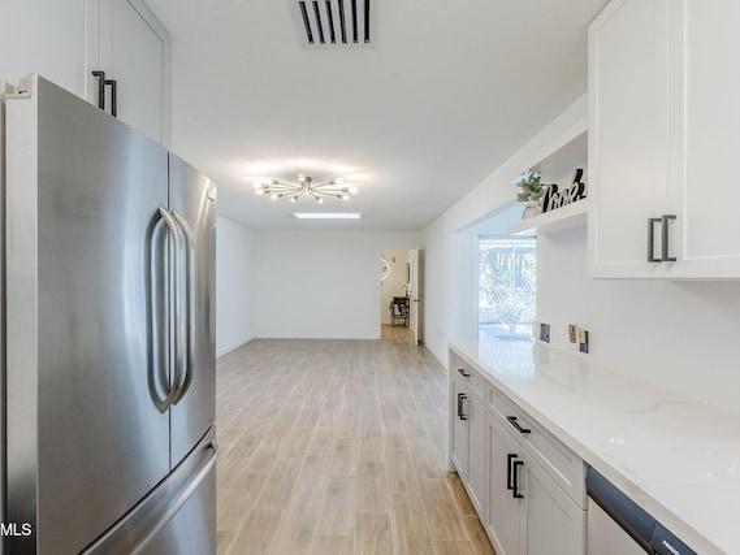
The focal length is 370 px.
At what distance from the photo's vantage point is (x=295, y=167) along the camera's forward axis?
137 inches

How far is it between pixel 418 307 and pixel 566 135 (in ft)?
20.5

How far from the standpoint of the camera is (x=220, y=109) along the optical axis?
2257 millimetres

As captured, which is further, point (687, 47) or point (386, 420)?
point (386, 420)

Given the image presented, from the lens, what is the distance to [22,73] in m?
0.85

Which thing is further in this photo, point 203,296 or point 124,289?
point 203,296

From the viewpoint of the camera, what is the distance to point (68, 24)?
1011 mm

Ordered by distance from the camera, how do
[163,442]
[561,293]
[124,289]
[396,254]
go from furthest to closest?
[396,254] → [561,293] → [163,442] → [124,289]

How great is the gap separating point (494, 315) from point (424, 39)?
15.2 ft

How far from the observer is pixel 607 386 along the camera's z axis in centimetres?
166

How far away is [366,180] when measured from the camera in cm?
394

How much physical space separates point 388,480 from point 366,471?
7.5 inches

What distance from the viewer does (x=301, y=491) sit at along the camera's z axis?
236cm

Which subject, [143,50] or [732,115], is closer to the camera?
[732,115]

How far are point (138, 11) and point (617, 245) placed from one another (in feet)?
6.56

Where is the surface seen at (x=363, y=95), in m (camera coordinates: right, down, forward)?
(-0.04, -1.05, 2.10)

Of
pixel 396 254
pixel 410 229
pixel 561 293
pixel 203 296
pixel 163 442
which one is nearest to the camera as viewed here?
pixel 163 442

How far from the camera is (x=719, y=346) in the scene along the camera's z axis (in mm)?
1401

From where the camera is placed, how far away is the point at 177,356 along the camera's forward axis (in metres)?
0.99

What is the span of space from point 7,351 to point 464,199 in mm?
4681

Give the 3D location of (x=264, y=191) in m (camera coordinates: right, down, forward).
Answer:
(-1.20, -0.97, 4.08)

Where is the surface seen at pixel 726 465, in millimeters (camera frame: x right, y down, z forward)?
(902, 479, 971)

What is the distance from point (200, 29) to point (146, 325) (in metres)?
1.34
